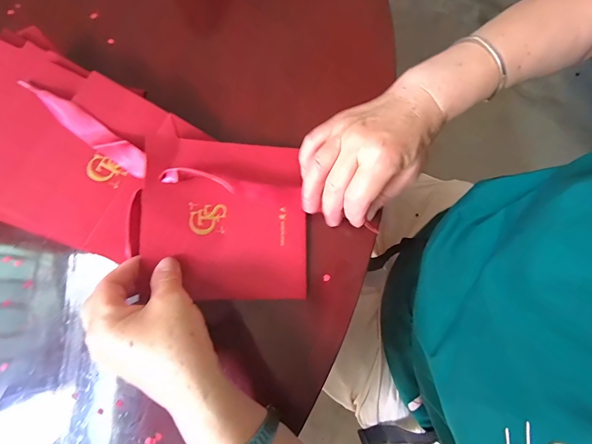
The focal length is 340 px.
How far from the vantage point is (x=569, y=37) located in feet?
0.822

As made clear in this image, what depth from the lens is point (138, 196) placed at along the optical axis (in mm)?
281

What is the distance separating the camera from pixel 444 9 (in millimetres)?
1342

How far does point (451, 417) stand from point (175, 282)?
240 mm

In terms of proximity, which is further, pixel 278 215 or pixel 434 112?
pixel 278 215

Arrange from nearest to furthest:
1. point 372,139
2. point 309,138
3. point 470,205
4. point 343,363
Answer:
1. point 372,139
2. point 309,138
3. point 470,205
4. point 343,363

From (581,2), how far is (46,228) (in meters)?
0.457

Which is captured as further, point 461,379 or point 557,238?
point 461,379

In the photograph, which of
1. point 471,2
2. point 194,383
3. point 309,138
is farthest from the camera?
point 471,2

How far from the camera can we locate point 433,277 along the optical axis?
351 mm

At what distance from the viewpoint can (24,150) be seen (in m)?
0.283

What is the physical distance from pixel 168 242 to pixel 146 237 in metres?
0.017

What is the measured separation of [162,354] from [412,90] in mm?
269

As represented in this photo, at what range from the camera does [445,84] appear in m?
0.266

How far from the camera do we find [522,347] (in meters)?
0.214

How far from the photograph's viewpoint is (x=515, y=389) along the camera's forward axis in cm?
20.6

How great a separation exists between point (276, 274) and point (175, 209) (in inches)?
4.04

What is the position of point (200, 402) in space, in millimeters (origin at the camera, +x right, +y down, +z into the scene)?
(-58, 110, 209)

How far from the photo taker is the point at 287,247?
0.994ft

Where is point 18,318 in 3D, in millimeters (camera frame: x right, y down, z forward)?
(-386, 134, 488)

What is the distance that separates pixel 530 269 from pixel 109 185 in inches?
13.42

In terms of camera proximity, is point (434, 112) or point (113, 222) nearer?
point (434, 112)

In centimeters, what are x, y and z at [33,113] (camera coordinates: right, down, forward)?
(-21.7, -9.0, 28.7)
